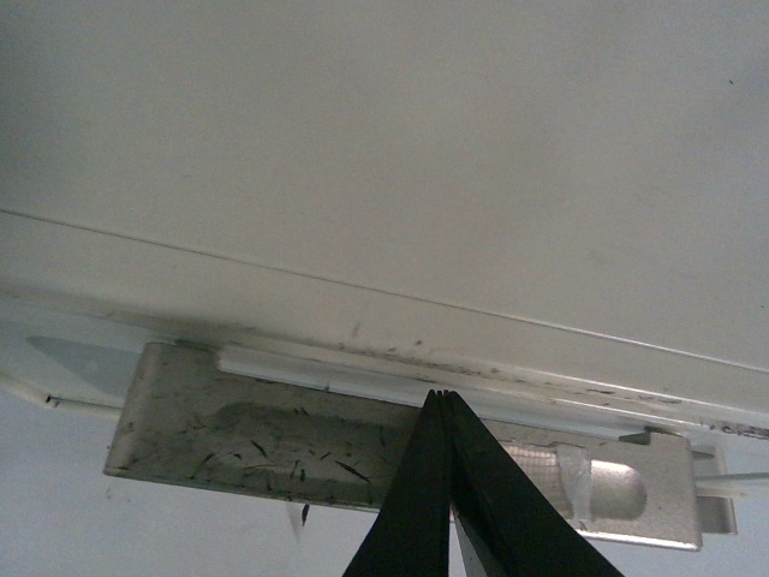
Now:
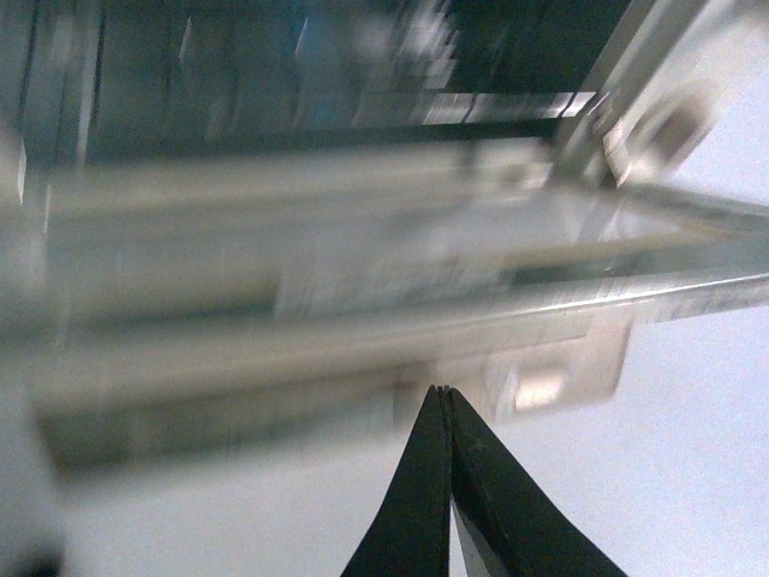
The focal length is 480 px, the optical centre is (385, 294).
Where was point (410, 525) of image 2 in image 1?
on the gripper
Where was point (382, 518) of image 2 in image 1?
on the gripper
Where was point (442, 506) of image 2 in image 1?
on the gripper
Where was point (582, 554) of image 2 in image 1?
on the gripper
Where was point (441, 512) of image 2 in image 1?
on the gripper
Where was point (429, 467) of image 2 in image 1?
on the gripper
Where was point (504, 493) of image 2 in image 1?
on the gripper
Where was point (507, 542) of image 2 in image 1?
on the gripper
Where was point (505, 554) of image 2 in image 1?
on the gripper
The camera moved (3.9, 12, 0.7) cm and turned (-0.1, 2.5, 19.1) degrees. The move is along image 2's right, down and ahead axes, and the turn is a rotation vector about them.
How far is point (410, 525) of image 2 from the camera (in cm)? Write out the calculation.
In image 1: it moves with the camera, so can't triangulate
Depth ≈ 6.5 cm
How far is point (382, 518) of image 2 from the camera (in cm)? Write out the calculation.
In image 1: it moves with the camera, so can't triangulate
Depth ≈ 6.7 cm
